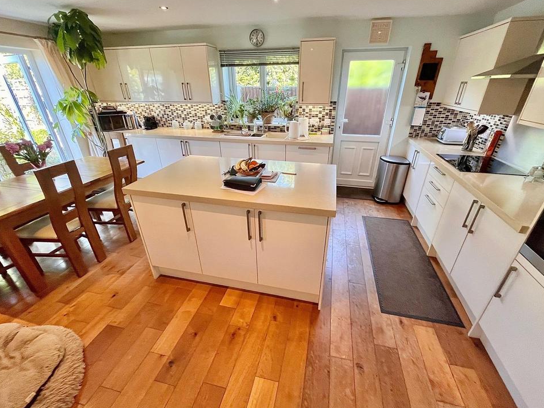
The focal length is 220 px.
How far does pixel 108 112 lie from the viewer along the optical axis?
11.6 ft

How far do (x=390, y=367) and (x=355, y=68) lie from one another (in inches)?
134

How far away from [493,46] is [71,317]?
4149mm

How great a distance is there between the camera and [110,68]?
11.5 ft

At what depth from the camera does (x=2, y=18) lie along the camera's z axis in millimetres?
2641

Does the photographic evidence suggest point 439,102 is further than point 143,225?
Yes

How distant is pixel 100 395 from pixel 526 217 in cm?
249

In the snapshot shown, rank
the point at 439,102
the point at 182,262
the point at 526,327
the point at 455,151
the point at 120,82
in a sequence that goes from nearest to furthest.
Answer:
the point at 526,327, the point at 182,262, the point at 455,151, the point at 439,102, the point at 120,82

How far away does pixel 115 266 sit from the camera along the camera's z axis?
7.04 feet

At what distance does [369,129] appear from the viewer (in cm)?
335

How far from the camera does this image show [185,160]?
211 centimetres

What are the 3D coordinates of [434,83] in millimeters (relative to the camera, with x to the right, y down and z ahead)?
(2123, -1576, 2824)

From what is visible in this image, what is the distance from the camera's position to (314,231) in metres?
1.34

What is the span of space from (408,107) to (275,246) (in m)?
2.90

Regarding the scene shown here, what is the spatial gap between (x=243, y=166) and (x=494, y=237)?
1.66 m

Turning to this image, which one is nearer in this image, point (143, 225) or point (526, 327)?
point (526, 327)

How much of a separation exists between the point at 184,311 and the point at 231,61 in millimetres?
3391

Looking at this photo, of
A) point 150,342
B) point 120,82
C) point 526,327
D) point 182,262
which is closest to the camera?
point 526,327

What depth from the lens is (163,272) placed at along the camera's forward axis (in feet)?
6.61

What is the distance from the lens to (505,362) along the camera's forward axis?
1.17 meters

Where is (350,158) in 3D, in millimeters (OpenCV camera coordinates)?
(1287, -749, 3586)

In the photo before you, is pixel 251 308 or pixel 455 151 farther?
pixel 455 151

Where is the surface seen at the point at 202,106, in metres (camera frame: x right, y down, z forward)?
(-1.16, -1.64, 3.70)
